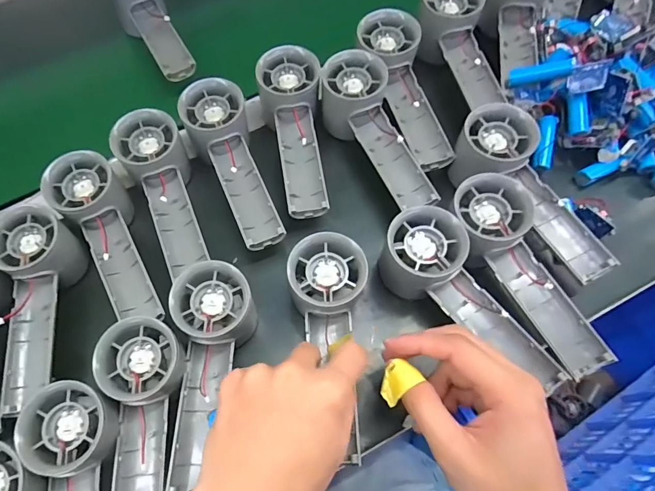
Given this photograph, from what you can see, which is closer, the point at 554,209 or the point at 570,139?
the point at 554,209

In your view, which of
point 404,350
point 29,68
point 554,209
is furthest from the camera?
point 29,68

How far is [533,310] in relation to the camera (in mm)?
321

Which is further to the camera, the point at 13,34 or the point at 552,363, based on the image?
the point at 13,34

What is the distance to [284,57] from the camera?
0.384m

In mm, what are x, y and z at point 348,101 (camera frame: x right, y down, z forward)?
(16, -125, 375)

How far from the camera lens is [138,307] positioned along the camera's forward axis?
1.019 ft

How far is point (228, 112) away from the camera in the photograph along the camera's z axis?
366 millimetres

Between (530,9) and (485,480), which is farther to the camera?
(530,9)

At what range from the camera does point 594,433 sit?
647 millimetres

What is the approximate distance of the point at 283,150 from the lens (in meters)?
0.367

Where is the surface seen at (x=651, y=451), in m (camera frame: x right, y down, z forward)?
(0.377, 0.245, 0.505)

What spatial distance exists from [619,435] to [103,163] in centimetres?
71.1

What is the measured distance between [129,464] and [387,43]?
0.413m

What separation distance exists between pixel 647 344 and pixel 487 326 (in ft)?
2.471

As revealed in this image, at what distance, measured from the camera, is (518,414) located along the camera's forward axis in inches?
8.65

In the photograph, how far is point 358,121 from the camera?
0.382 metres

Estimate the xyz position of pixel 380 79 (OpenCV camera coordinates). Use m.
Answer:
(0.044, -0.145, 0.379)

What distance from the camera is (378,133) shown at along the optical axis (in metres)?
0.384

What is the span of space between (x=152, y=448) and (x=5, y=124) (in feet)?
1.423

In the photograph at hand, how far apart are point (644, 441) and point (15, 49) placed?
87.7 cm

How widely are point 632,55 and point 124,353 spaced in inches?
19.74

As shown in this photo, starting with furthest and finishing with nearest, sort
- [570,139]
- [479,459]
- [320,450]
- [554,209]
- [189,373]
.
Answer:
[570,139]
[554,209]
[189,373]
[479,459]
[320,450]
